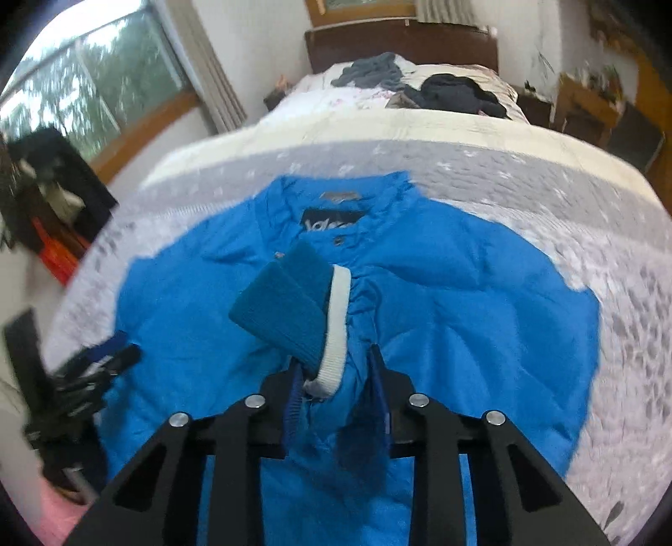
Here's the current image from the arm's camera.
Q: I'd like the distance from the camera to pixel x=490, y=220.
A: I'd estimate 23.4 centimetres.
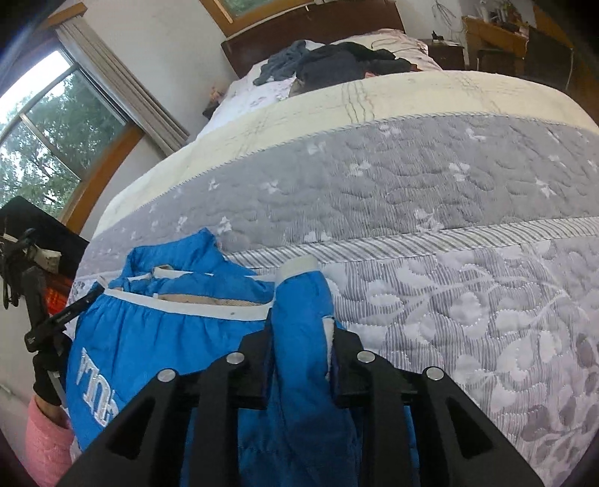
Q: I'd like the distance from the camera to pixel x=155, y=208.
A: I'd estimate 34.8 centimetres.
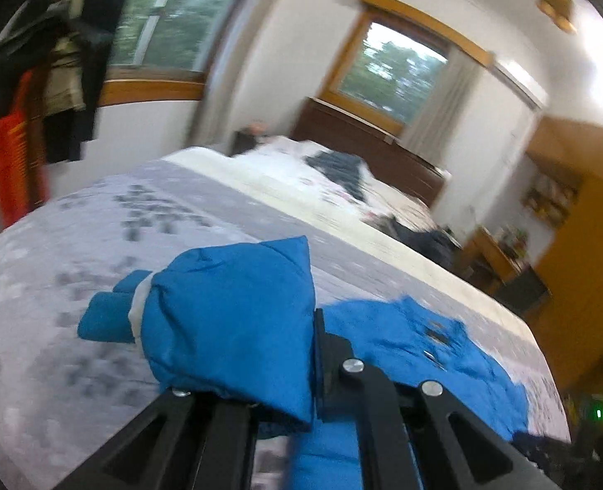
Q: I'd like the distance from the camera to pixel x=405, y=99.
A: I'd estimate 228.5 centimetres.
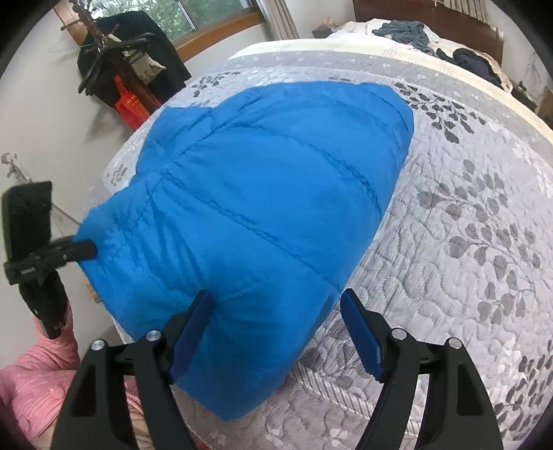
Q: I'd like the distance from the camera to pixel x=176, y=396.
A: I'd estimate 18.3 centimetres.
